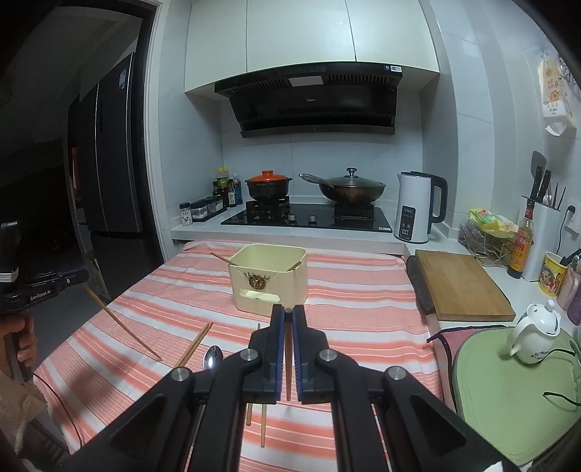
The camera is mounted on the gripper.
Checking: how far is pixel column 173, row 187 from my camera right now?
[a] 83 in [b] 17 in [c] 38 in [d] 182 in
c
depth from camera for pixel column 193, row 135
[a] 41 in [b] 29 in
a
Say the depth of pixel column 237, row 233.
[a] 34 in [b] 23 in
a
Camera distance of pixel column 103, row 302?
[a] 34 in [b] 136 in [c] 68 in
c
Checking: how far is pixel column 195, row 355 from my camera right now?
[a] 22 in [b] 15 in
b
For this image, determine the depth of pixel column 331, row 275.
[a] 25 in [b] 112 in [c] 53 in [d] 236 in
a
